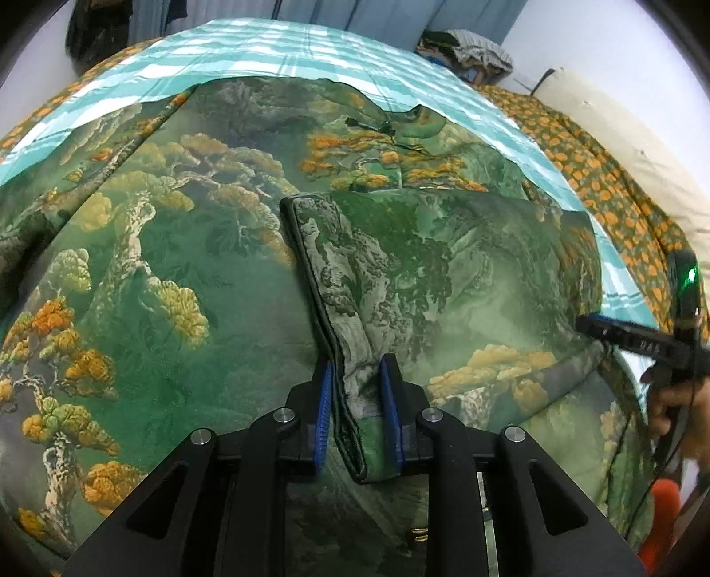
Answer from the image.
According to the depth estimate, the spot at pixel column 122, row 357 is 7 cm from the camera.
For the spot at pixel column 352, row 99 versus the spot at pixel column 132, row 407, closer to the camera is the spot at pixel column 132, row 407.
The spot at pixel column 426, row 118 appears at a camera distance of 27 cm.
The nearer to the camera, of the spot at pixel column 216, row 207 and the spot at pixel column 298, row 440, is the spot at pixel column 298, row 440.
